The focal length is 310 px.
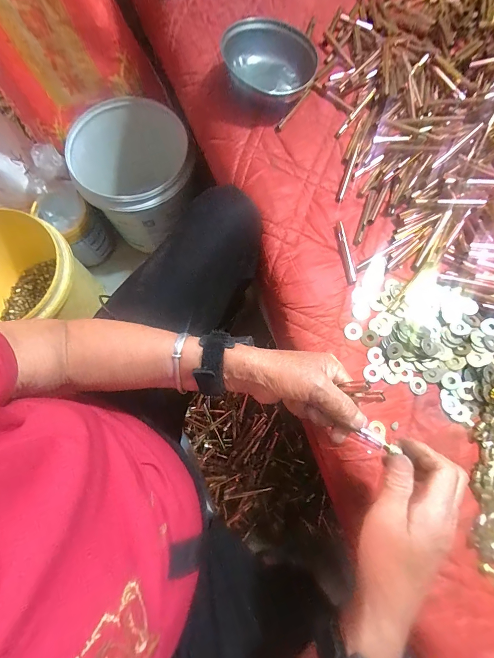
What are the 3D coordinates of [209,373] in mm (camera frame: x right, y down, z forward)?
(-36, 42, 300)

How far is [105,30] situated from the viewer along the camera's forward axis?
648 mm

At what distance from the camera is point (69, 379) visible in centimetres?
30.5

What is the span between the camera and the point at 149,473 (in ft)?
1.084

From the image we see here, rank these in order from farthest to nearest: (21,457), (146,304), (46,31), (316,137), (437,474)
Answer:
(46,31) → (316,137) → (146,304) → (437,474) → (21,457)

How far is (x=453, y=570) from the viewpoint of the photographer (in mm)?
345

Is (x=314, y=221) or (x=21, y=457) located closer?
(x=21, y=457)

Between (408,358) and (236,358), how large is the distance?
236mm

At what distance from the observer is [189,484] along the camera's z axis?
361mm

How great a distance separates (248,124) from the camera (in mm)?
477

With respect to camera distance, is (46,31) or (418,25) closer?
(418,25)

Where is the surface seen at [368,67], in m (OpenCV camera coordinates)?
(0.191, -0.409, 0.491)

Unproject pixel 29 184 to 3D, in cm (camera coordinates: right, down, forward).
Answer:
(-54.6, -36.3, 78.8)

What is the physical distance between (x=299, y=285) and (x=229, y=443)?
407mm

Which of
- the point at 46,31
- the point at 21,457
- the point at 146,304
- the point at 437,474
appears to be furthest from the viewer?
the point at 46,31

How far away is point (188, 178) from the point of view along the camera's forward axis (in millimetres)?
667

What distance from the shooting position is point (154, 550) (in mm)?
277

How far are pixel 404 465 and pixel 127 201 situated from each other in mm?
683

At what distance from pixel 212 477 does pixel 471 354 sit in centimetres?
51.5

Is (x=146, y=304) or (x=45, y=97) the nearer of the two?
(x=146, y=304)

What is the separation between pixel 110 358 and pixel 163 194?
0.502 metres

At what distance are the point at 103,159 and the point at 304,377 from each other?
0.846 meters

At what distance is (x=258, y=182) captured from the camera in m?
0.461
